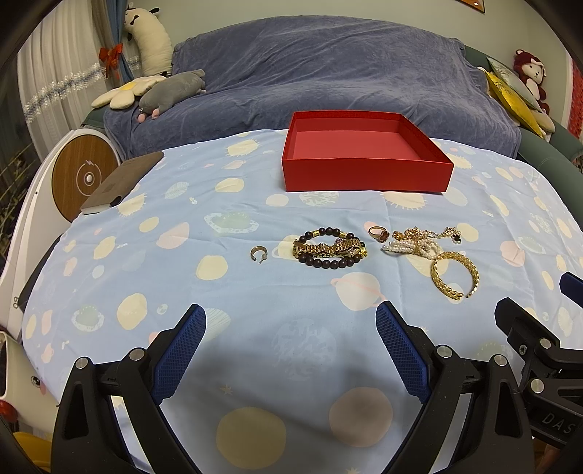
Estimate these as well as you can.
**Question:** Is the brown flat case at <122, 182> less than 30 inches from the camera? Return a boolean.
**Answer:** true

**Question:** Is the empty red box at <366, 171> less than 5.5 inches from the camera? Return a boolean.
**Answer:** false

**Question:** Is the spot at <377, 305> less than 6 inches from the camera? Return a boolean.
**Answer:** false

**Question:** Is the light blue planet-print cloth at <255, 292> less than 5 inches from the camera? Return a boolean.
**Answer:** false

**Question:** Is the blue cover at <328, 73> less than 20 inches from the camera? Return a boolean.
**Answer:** false

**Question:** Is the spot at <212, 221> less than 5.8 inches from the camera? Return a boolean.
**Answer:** false

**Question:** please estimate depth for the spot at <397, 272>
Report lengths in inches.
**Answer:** About 7.9 inches from the camera.

